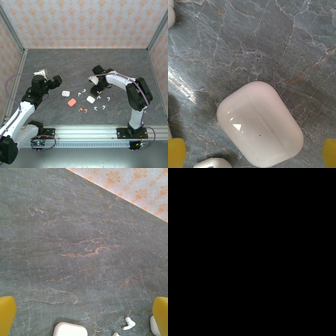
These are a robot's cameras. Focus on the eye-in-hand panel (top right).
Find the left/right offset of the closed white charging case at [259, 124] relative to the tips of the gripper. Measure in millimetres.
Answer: 3mm right
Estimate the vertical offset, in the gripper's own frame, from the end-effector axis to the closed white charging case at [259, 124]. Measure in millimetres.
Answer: 13mm up
